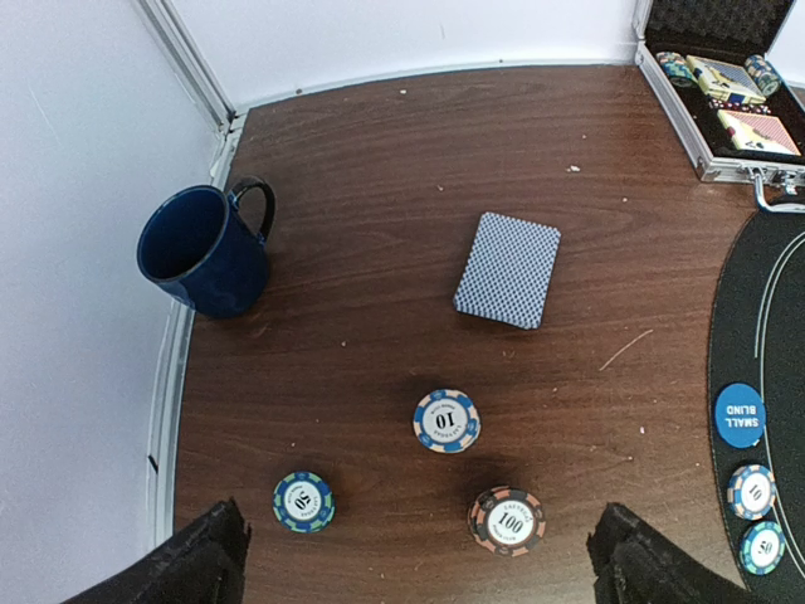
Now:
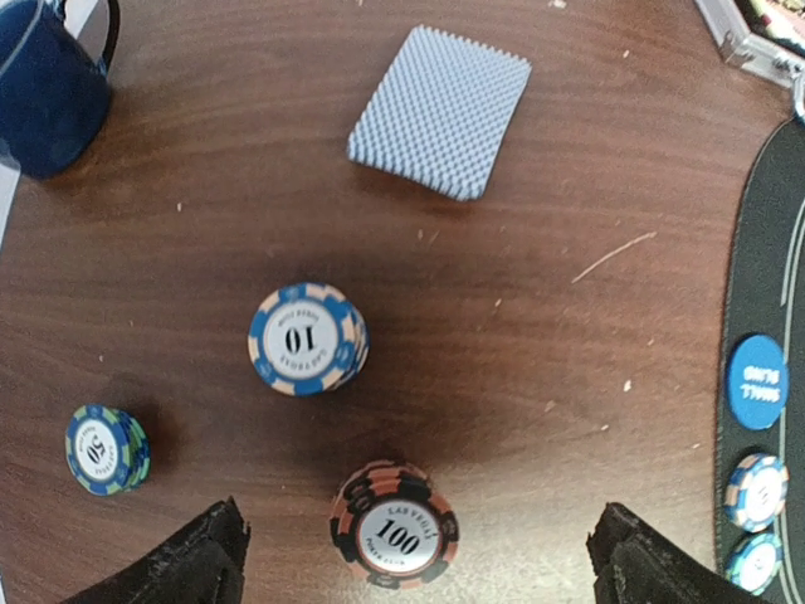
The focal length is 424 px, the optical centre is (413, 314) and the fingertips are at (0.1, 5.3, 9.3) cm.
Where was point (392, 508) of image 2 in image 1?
[506, 505]
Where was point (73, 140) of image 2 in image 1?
[249, 294]
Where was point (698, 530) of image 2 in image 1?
[710, 523]
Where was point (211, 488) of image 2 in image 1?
[380, 522]
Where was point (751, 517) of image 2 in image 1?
[748, 509]
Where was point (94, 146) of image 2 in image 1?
[264, 298]
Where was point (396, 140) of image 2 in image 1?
[484, 295]
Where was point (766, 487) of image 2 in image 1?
[757, 486]
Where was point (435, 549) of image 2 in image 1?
[532, 527]
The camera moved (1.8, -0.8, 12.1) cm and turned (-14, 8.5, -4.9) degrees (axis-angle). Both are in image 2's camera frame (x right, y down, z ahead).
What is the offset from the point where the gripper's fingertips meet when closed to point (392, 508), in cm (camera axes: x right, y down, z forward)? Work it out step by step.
Same point in image 1: (506, 505)
Lens distortion: too large to triangulate
Depth ~ 12.6 cm
Right of the camera ~ -0.7 cm
Down from the camera ~ 6.2 cm
From the fingertips = (right, down, depth) - fingertips = (-0.7, 6.2, 12.6) - (0.1, 5.3, 9.3) = (-0.8, 0.9, 3.3) cm
Would the fingertips close on that exact spot? no
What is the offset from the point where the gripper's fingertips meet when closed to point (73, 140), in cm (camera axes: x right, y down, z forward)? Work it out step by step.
Same point in image 1: (249, 294)
Lens distortion: too large to triangulate
Depth ~ 17.7 cm
Right of the camera ~ -19.7 cm
Down from the camera ~ -10.1 cm
From the fingertips = (right, down, depth) - fingertips = (-19.7, -10.1, 17.7) - (0.1, 5.3, 9.3) = (-19.8, -15.4, 8.4) cm
Would the fingertips close on that exact spot? no
